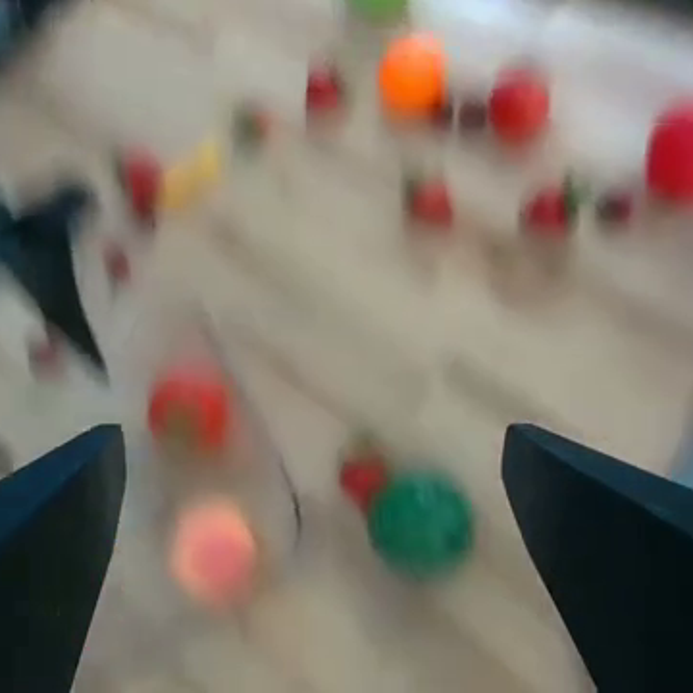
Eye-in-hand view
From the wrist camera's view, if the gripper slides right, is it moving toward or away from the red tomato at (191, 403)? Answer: away from
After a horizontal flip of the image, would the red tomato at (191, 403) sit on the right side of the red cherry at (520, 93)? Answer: yes
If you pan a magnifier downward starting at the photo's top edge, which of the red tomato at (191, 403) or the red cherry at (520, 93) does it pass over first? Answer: the red cherry
